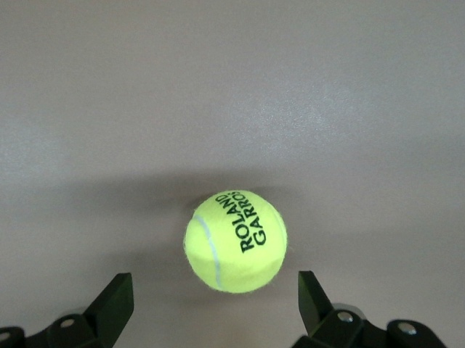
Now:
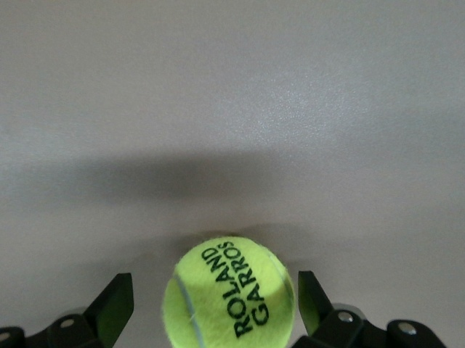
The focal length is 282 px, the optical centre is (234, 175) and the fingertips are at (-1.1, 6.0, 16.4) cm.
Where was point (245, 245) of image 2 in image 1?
[248, 193]
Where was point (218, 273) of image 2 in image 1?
[228, 208]
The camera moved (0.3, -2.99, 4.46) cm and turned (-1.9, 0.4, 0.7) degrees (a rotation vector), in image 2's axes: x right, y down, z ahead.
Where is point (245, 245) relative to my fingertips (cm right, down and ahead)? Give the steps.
Same point in image 1: (248, 193)
Lens distortion: small
Without the rotation = (248, 193) rotated by (1.9, -0.4, -0.7) degrees = (246, 183)
Disparity in y = 183 − 245 = -62 px
Pixels from centre = 183 − 175 = 8 px
Depth = (focal length × move down − pixels from centre × move ahead) ÷ disparity = (282 × (-2.99) − 8 × 4.46) ÷ (-62) = (-843.18 − 35.68) ÷ (-62) = -878.86 ÷ (-62) = 14.2 cm
Right of the camera = (x − centre x) × depth ÷ focal length = (245 − 234) × 14.2 ÷ 282 = 0.6 cm
Down from the camera = (y − centre y) × depth ÷ focal length = (245 − 175) × 14.2 ÷ 282 = 3.5 cm
Offset = (right, down, depth) − fingertips = (0.6, 3.5, 14.2) − (-1.1, 6.0, 16.4) = (1.7, -2.5, -2.2) cm
Would the fingertips close on that exact spot? no
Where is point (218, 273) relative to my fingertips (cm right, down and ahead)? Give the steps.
Same point in image 1: (228, 208)
Lens distortion: small
Without the rotation = (228, 208) rotated by (1.9, -0.4, -0.7) degrees = (226, 199)
Disparity in y = 199 − 273 = -74 px
Pixels from centre = 199 − 175 = 24 px
Depth = (focal length × move down − pixels from centre × move ahead) ÷ disparity = (282 × (-2.99) − 24 × 4.46) ÷ (-74) = (-843.18 − 107.04) ÷ (-74) = -950.22 ÷ (-74) = 12.8 cm
Right of the camera = (x − centre x) × depth ÷ focal length = (218 − 234) × 12.8 ÷ 282 = -0.7 cm
Down from the camera = (y − centre y) × depth ÷ focal length = (273 − 175) × 12.8 ÷ 282 = 4.4 cm
Offset = (right, down, depth) − fingertips = (-0.7, 4.4, 12.8) − (-1.1, 6.0, 16.4) = (0.4, -1.6, -3.6) cm
Would the fingertips close on that exact spot? no
